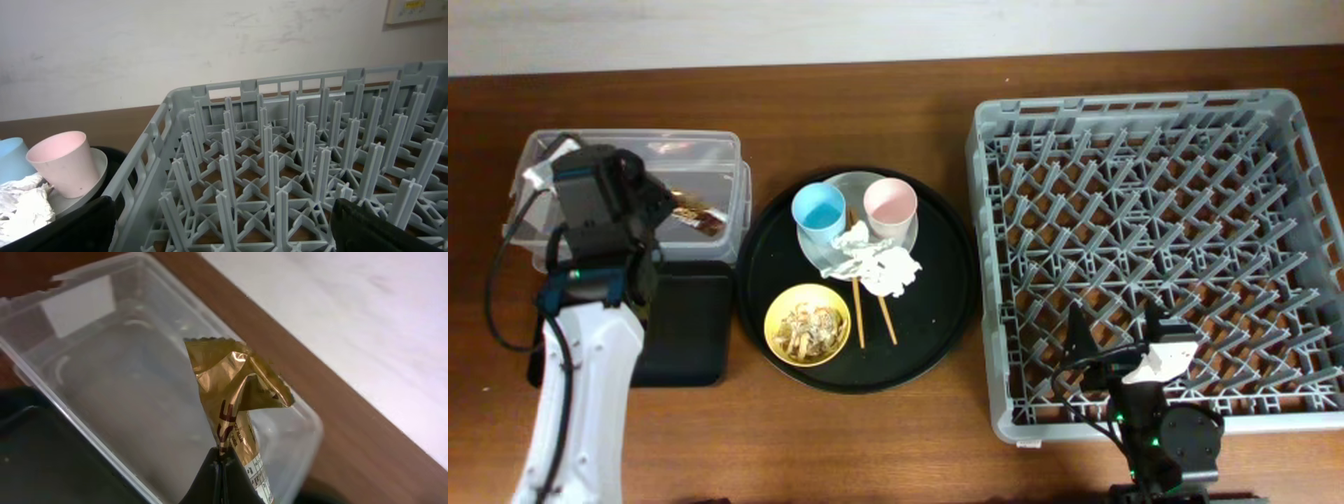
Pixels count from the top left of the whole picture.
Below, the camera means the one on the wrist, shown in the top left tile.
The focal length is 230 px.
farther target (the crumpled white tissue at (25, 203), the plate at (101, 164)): The plate.
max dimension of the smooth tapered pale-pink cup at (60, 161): 0.10 m.
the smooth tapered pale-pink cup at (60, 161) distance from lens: 0.30 m.
